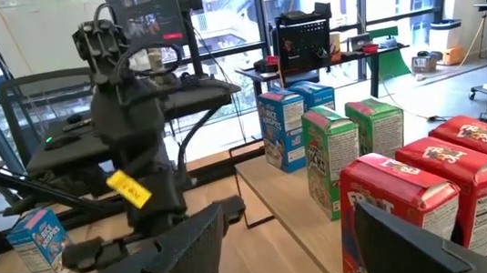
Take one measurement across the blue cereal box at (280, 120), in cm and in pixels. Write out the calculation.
True size ≈ 12.9 cm
Edges: (280, 90), (282, 169)
Size in pixels = √((282 − 280)² + (169 − 90)²) = 79 px
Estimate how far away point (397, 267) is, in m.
0.077
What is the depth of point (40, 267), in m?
0.530
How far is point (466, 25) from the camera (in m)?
4.229
